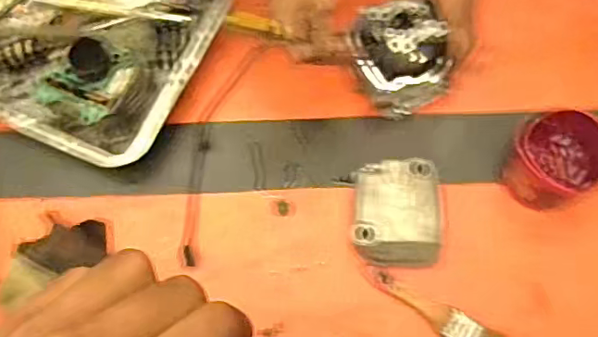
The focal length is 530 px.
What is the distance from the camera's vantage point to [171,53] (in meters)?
0.70

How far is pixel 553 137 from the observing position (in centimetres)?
62.1

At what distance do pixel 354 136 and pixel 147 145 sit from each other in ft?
0.85

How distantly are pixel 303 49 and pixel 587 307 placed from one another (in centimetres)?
44.0

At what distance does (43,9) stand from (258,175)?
411mm

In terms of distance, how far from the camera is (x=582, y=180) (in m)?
0.61

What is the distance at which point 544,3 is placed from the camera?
0.74 m

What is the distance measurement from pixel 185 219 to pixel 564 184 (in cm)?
44.6

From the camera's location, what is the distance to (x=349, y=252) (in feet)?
2.03

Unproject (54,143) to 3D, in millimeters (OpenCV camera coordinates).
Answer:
(-303, -30, 650)

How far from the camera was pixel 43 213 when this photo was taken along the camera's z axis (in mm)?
634

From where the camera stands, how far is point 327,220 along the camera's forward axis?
24.81 inches

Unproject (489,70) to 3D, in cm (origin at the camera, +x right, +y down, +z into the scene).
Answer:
(25.9, -13.3, 71.6)

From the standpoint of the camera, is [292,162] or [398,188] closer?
[398,188]

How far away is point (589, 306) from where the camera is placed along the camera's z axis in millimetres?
609

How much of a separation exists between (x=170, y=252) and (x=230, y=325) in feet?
1.48

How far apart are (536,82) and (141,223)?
54.9cm

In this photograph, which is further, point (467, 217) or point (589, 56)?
point (589, 56)

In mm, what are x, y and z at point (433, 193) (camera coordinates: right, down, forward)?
(152, 29, 593)

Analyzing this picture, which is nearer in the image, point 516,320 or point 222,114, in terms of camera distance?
point 516,320

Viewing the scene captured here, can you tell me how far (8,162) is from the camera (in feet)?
2.13
